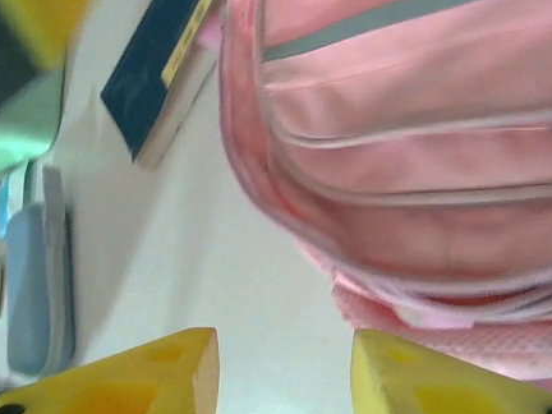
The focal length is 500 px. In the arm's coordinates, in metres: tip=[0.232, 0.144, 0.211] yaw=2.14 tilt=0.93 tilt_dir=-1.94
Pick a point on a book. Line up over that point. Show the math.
Book: pixel (160, 53)
Where the gripper would land: (496, 321)
Offset right in the image ≈ -0.292 m
Offset up in the image ≈ 0.226 m
Image right, in the arm's axes = (cos(yaw), sin(yaw)) = (cos(2.14), sin(2.14)) = (-0.539, 0.842)
Image up, in the arm's axes = (-sin(yaw), cos(yaw)) = (-0.842, -0.539)
Move = offset right × image right + offset up × image up = -0.292 × (-0.539, 0.842) + 0.226 × (-0.842, -0.539) = (-0.033, -0.368) m
Target = tip + move = (0.232, 0.144) + (-0.033, -0.368) = (0.199, -0.224) m
Distance to move = √((-0.033)² + (-0.368)²) = 0.369 m
Already lined up (within 0.02 m)? 0.369 ≥ 0.02, so no
